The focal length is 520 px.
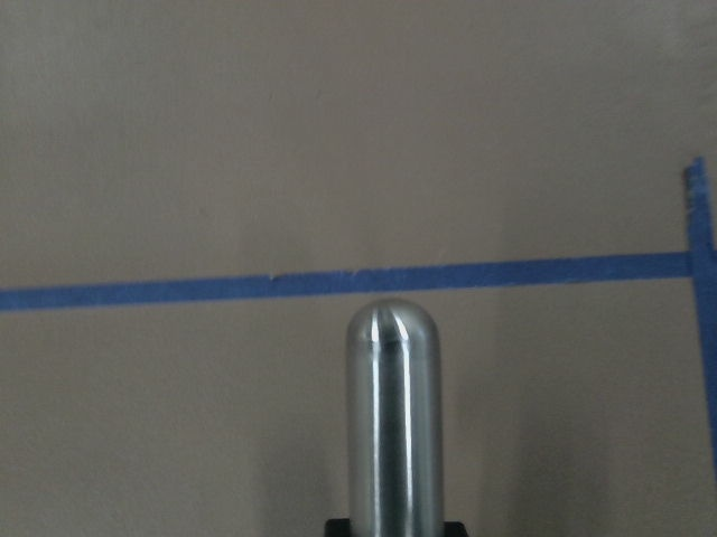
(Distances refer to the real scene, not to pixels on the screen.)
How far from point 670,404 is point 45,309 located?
232 mm

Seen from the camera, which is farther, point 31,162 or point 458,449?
point 31,162

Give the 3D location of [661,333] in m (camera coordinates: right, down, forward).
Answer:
(0.104, 0.021, 0.179)

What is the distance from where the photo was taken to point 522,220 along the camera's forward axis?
0.185 metres

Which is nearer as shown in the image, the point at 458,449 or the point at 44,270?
the point at 458,449

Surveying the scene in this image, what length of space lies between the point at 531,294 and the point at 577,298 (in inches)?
0.62

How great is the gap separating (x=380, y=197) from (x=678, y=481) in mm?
141

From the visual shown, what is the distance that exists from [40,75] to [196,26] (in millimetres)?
66

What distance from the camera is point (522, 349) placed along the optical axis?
0.183 metres

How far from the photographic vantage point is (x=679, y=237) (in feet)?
0.591

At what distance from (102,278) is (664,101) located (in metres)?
0.216

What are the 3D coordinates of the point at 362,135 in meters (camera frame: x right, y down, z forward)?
(0.001, -0.050, 0.192)

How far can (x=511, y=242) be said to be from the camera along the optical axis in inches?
7.29

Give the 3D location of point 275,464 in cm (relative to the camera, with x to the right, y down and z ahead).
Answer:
(-3.1, 7.1, 19.0)

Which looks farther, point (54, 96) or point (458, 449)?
point (54, 96)

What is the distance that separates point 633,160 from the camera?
182 mm

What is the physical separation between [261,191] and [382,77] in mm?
61

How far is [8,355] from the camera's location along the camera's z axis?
0.668ft

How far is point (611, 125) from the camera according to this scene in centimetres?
18.3

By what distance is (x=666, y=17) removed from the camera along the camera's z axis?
7.14 inches

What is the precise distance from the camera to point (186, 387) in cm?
19.5
